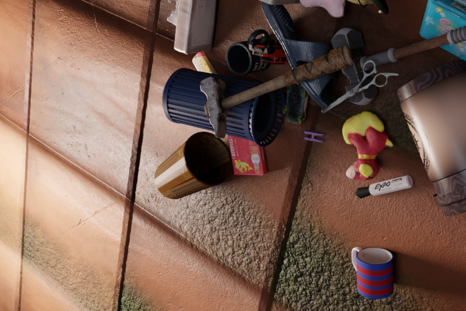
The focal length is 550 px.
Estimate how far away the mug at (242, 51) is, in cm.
118.0
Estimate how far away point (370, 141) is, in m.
1.054
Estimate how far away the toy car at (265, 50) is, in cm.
114.1
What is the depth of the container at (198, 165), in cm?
132.4
